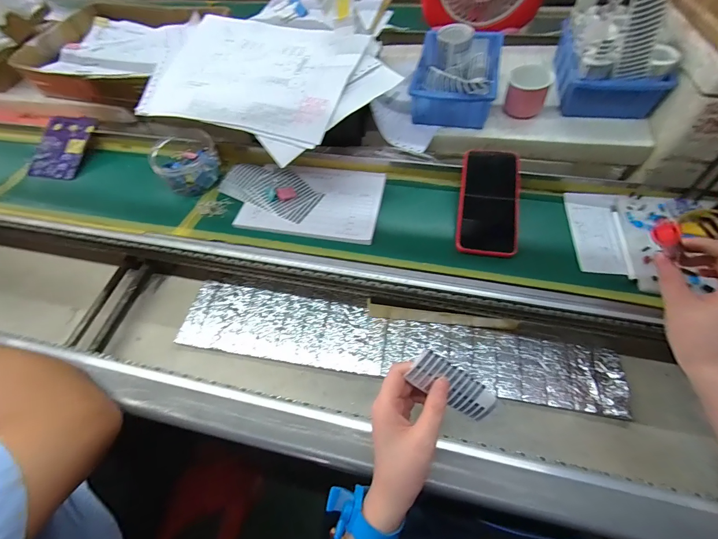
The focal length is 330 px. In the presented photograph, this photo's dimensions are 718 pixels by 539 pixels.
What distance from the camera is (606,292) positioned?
15.42 inches

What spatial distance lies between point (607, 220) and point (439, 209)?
0.750 feet

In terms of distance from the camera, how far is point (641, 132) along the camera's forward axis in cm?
48.6

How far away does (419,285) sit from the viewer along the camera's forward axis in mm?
431

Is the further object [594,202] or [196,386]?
[594,202]

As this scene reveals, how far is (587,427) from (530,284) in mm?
204

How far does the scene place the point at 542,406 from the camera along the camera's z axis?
0.437 meters

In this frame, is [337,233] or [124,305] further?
[124,305]

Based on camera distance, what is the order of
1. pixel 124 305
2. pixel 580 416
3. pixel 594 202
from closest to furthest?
pixel 580 416, pixel 594 202, pixel 124 305

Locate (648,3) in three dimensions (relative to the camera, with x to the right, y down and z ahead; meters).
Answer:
(0.337, -0.310, 0.382)

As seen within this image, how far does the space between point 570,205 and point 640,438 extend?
0.318m

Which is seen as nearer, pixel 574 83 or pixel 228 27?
pixel 574 83

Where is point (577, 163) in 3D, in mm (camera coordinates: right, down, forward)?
(351, -171, 526)

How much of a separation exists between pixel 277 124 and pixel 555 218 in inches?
16.17

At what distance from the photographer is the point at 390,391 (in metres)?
0.290

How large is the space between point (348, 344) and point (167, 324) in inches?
12.07

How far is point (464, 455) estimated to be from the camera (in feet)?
1.060

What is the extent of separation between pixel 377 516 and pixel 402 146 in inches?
18.70

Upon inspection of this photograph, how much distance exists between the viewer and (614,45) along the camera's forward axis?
437mm

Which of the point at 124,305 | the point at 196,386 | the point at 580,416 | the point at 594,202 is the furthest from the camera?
the point at 124,305

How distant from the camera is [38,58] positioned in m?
0.620

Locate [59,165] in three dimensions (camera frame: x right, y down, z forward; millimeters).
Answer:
(-527, -184, 577)

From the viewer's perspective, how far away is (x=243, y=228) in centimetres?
48.1
